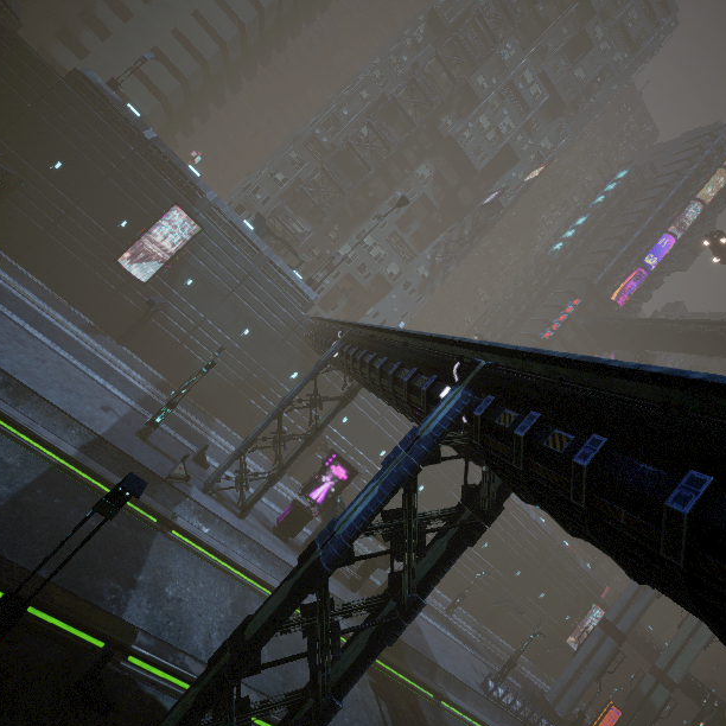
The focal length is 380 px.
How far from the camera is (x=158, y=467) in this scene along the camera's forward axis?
1947 centimetres

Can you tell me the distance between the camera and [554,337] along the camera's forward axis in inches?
2231

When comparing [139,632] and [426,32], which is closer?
[139,632]

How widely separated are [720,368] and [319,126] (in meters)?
76.7

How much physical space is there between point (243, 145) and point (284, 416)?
61.5 metres

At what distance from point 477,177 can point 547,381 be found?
53838 mm

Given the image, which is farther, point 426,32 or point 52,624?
point 426,32

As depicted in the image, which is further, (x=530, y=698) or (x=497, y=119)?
(x=497, y=119)

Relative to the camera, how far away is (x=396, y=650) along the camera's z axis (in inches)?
948

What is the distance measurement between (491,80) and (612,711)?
3446 inches

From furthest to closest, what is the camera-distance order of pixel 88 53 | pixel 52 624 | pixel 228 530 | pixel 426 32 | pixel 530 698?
pixel 426 32, pixel 88 53, pixel 530 698, pixel 228 530, pixel 52 624

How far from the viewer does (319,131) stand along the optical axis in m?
45.7

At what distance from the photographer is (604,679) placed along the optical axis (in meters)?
53.0

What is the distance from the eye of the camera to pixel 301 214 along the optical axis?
45133mm

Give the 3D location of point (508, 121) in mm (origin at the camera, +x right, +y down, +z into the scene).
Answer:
(19155, -31828, 49382)

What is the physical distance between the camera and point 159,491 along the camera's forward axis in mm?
18788

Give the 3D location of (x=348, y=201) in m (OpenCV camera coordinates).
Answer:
(-1.80, -19.89, 46.40)

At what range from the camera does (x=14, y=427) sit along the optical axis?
50.7 ft

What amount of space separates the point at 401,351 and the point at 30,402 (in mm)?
16399

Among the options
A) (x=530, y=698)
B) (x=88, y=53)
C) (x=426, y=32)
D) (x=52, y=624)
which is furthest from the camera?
(x=426, y=32)

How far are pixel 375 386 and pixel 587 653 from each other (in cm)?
3738

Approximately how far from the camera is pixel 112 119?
2872 cm

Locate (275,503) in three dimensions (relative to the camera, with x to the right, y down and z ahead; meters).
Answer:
(-6.25, 10.08, 27.49)
